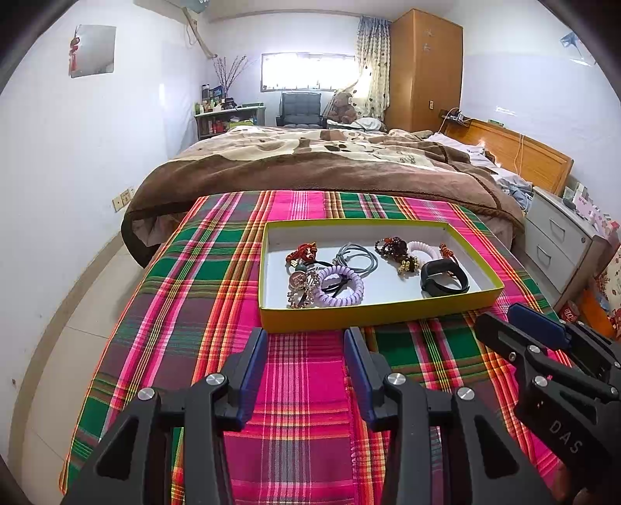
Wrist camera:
Question: What's the distance from my viewpoint to pixel <248, 326>?
Answer: Estimated at 0.22 metres.

Question: What's the distance from my viewpoint to pixel <286, 107>?
Answer: Estimated at 2.30 metres.

Question: What's the distance from my viewpoint to pixel <159, 155>?
Answer: Estimated at 1.56 metres.

Question: What's the distance from my viewpoint to pixel <303, 92>?
Answer: Estimated at 2.24 metres.

Question: What's the distance from my viewpoint to pixel <107, 218>?
Answer: Estimated at 1.09 metres.

Question: What's the distance from my viewpoint to pixel <414, 281>?
Answer: Estimated at 0.27 metres.

Question: How far is pixel <177, 94> from me, looking through this camera?
Answer: It's 1.56 metres away.

